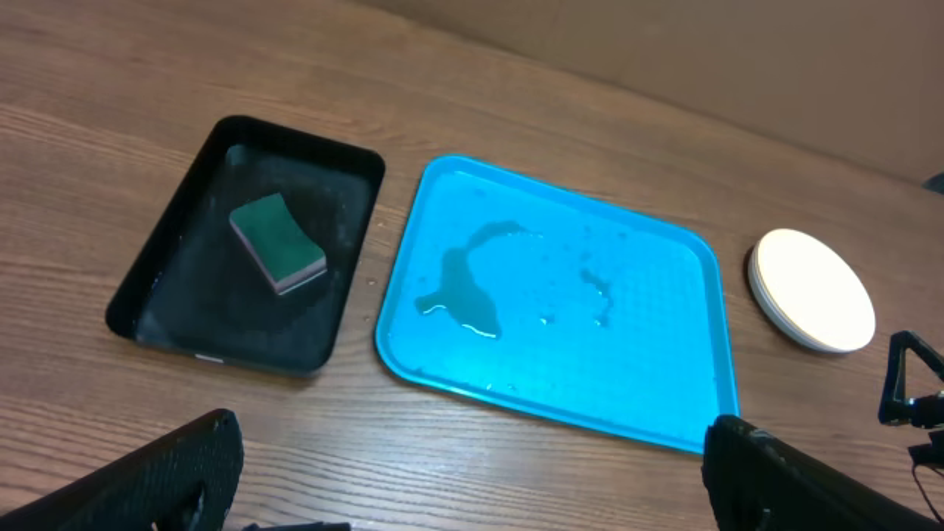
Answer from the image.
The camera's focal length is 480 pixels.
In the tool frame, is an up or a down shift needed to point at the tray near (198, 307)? Down.
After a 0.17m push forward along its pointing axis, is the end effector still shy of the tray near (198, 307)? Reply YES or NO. YES.
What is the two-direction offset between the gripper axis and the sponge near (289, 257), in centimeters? Left: 18.0cm, then down: 12.6cm.
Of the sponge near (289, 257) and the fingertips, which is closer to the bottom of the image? The fingertips.
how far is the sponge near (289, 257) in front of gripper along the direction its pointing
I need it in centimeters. 35.4cm.
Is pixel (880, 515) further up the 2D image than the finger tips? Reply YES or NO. NO.
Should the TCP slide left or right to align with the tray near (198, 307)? Left.
